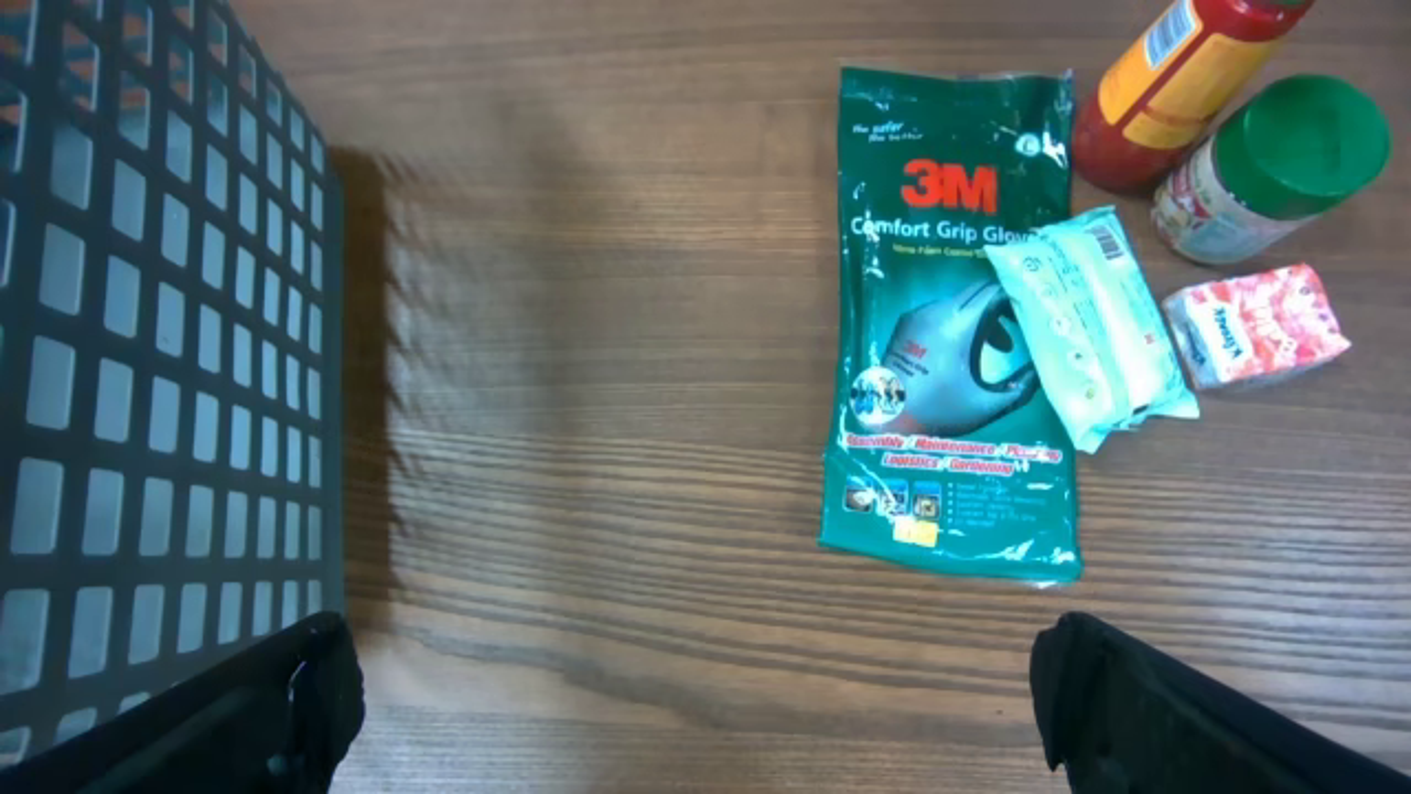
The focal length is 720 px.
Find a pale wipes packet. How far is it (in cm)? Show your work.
Location: (1096, 320)
Edge pixels: (1050, 225), (1132, 425)
Apparent span = sqrt((1132 - 1050)**2 + (425 - 225)**2) = 216 px
True span ~ 11.5 cm
Distance = focal length * true span / apparent span = 720 * 11.5 / 216 = 38.3 cm
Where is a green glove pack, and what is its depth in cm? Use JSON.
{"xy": [949, 331], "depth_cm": 39.6}
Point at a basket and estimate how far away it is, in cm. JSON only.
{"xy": [155, 331], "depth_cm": 25.4}
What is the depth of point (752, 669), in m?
0.38
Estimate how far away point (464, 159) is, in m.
0.47
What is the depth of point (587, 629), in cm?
39.1
